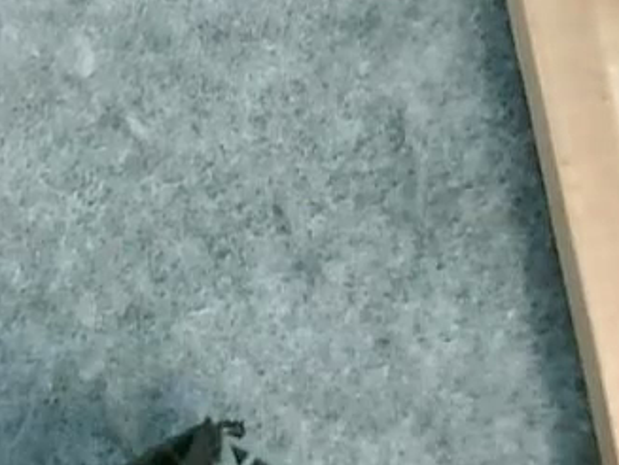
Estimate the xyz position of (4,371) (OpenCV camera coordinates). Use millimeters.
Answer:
(-50, 23, 137)

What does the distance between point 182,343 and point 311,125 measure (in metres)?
0.041

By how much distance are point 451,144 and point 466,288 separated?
0.023 m

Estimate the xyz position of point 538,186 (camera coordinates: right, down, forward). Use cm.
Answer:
(3.5, -0.7, 13.7)

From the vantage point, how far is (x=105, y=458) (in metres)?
0.133

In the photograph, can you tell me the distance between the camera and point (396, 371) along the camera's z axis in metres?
0.133

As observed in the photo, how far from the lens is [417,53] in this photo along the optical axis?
14.2 centimetres

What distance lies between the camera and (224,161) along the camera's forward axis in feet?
0.463

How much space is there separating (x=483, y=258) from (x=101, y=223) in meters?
0.062

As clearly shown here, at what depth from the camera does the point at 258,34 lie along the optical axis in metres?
0.145

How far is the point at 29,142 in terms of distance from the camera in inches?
5.68

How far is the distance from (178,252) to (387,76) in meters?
0.044

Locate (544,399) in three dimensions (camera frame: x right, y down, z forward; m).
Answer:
(0.036, 0.025, 0.131)

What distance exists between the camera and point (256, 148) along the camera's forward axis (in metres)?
0.141

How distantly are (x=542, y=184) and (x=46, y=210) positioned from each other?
80 mm

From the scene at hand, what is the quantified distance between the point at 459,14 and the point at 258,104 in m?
0.035

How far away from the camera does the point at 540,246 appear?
13.5 centimetres

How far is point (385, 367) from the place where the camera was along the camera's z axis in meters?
0.133
